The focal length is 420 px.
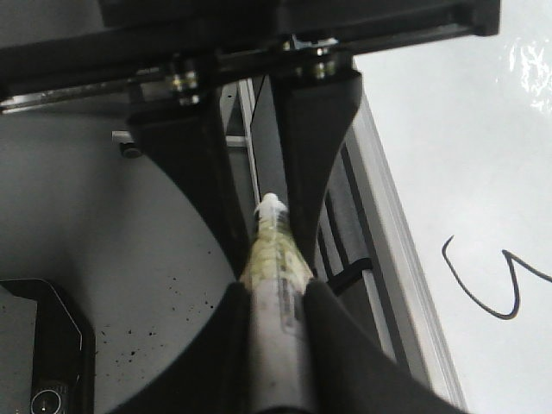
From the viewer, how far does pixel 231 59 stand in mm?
118

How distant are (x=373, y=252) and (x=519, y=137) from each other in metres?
0.181

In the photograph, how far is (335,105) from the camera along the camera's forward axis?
115 mm

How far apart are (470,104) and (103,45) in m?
0.276

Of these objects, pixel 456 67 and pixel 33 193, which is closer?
pixel 456 67

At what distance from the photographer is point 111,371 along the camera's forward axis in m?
0.942

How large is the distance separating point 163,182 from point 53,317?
46.7cm

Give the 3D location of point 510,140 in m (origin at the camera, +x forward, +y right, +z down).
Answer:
(0.288, 0.156, -0.039)

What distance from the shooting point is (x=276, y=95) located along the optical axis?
0.400 ft

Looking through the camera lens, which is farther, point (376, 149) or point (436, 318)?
point (376, 149)

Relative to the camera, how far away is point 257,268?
0.116 metres

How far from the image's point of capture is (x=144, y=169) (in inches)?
47.10

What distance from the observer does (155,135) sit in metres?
0.112

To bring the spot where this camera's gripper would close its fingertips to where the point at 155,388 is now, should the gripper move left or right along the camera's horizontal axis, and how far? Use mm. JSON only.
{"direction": "left", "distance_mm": 20}

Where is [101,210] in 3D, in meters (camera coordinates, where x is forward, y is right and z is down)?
(1.108, -0.465, 0.033)

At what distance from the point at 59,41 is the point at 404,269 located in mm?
266

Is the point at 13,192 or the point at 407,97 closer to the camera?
the point at 407,97

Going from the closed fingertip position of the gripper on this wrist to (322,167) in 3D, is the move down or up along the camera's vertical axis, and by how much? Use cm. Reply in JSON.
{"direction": "up", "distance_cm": 4.1}

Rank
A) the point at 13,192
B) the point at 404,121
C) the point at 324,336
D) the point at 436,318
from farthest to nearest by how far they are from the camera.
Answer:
the point at 13,192 → the point at 404,121 → the point at 436,318 → the point at 324,336

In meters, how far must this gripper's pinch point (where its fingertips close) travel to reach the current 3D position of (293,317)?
0.024

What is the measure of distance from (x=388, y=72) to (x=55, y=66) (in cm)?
30.5

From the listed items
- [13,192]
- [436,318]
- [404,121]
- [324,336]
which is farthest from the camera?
[13,192]

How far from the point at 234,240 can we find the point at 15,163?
1179mm

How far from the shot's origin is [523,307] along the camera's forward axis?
25.9cm

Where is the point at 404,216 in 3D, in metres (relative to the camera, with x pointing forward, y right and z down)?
(0.325, 0.096, 0.014)

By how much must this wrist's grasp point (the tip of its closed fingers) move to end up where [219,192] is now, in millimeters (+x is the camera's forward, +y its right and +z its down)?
(10, -19, -33)

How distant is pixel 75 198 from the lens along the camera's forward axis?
3.620 ft
